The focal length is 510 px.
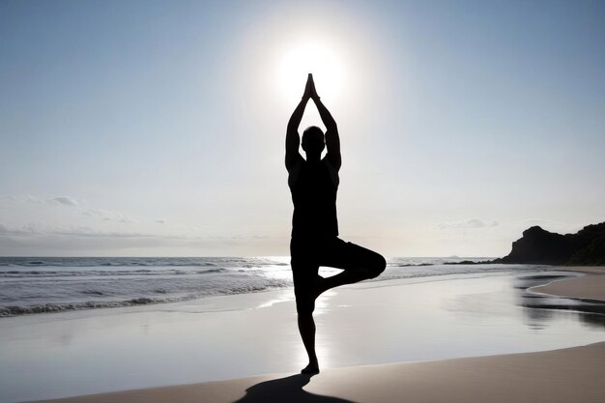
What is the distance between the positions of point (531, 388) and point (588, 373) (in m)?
0.99

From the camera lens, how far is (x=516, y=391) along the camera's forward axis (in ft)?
13.4

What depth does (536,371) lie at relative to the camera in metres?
4.84

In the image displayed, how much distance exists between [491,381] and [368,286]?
17.3 m

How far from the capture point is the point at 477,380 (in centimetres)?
448

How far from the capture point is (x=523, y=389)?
4.15 meters

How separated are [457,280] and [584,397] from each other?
24.7 metres

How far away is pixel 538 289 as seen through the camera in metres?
19.6

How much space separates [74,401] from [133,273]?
3559 cm

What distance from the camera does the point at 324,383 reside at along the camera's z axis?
4414 millimetres

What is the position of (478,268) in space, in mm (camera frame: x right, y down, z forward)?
(20176, 7628, 58750)

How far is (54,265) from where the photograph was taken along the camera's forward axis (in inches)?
2154

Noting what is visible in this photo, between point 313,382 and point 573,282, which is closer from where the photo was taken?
point 313,382

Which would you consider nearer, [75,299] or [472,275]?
[75,299]

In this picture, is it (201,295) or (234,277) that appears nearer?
(201,295)

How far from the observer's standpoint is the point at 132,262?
70875mm

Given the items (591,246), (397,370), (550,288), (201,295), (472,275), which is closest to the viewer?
(397,370)

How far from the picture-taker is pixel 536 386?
427 cm

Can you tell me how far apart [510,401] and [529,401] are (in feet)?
0.44

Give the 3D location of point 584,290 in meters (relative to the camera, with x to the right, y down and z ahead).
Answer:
(10.19, 3.22, 18.58)

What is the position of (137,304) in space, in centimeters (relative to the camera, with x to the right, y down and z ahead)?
(-439, 276, 1370)

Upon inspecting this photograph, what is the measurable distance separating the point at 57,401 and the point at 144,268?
4783 cm

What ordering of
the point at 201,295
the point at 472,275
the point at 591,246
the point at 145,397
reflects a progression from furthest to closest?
the point at 591,246, the point at 472,275, the point at 201,295, the point at 145,397
